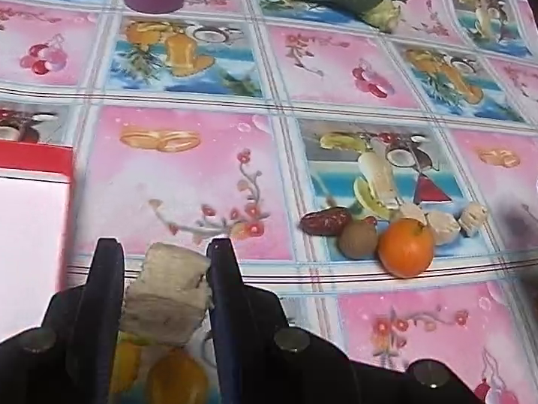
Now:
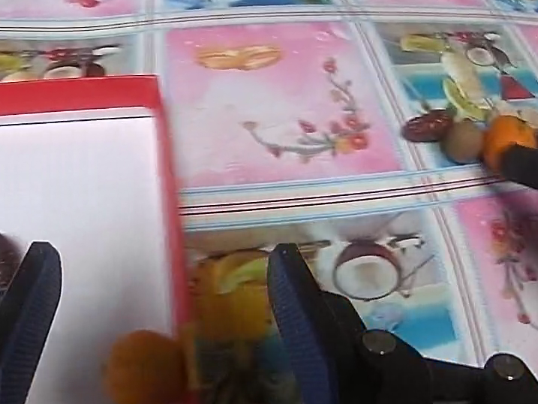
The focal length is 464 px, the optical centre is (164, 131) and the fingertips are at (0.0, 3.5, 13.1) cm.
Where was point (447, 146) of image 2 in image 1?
[341, 242]
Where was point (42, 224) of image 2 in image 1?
out of view
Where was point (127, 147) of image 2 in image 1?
[39, 208]
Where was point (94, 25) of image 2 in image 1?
[39, 92]
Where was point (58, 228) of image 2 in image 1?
out of view
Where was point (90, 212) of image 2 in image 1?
out of view
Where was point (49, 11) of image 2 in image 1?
[3, 72]
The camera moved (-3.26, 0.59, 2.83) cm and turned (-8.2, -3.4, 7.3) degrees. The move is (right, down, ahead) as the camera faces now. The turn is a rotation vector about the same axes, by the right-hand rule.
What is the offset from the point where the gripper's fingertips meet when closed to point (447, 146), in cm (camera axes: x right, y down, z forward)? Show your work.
Match in image 1: (341, 242)
Lens distortion: too large to triangulate
Depth ≈ 21.7 cm
Right of the camera ≈ 15.3 cm
Down from the camera ≈ 0.8 cm
Offset = (right, down, depth) - fingertips = (15.3, 0.8, 21.7) - (0.0, 3.5, 13.1) = (15.3, -2.7, 8.6) cm
Between the fingers? no
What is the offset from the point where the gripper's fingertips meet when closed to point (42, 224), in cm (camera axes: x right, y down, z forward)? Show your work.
Match in image 1: out of view, so can't triangulate
Depth ≈ 20.4 cm
Right of the camera ≈ -5.6 cm
Down from the camera ≈ 4.2 cm
Offset = (right, down, depth) - fingertips = (-5.6, 4.2, 20.4) - (0.0, 3.5, 13.1) = (-5.6, 0.7, 7.3) cm
Between the fingers? no
